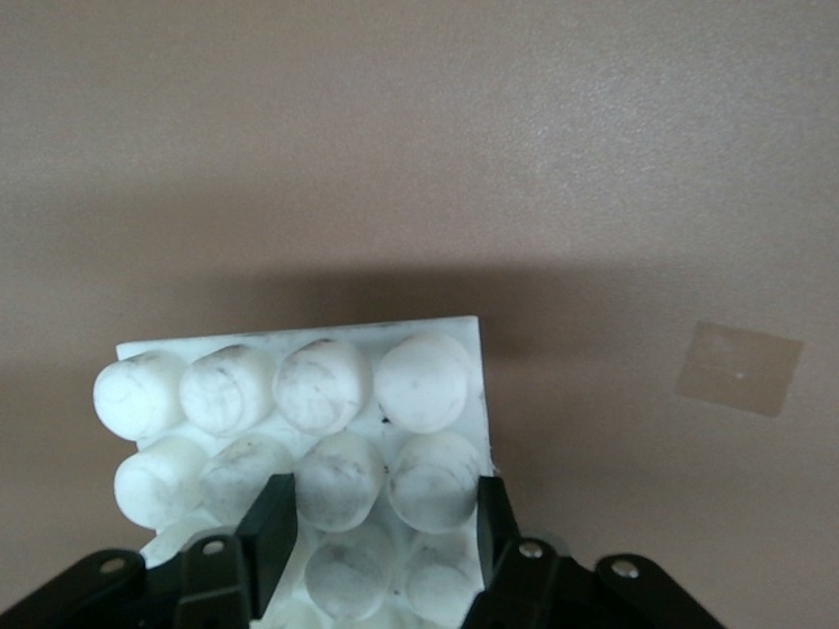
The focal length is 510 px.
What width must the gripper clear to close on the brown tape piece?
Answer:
about 2.8 centimeters
